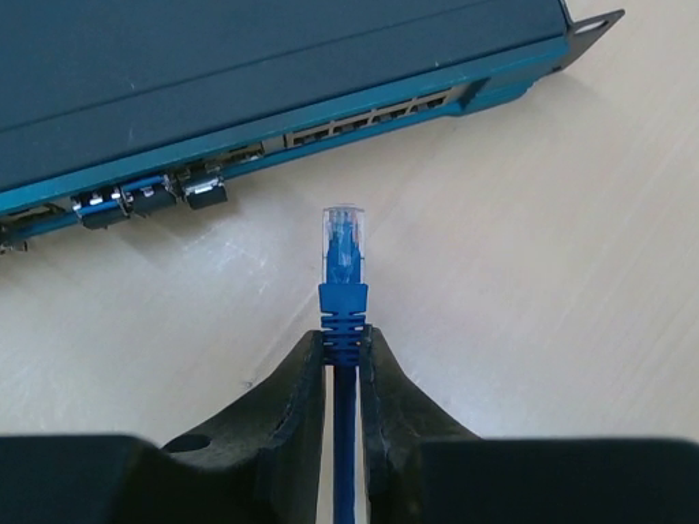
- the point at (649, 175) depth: 211 mm
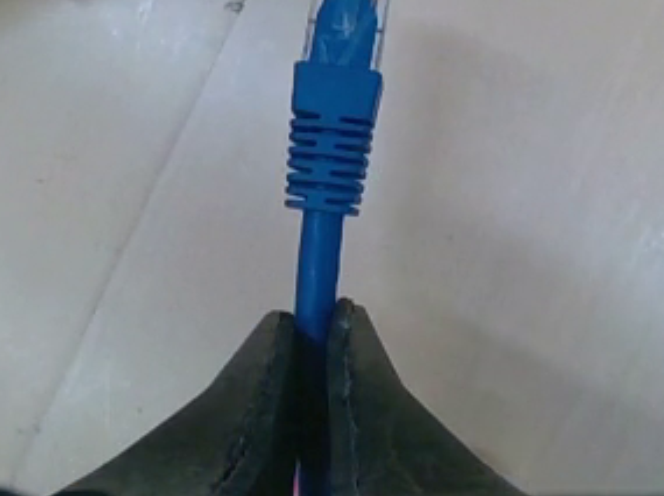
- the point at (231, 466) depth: 84 mm
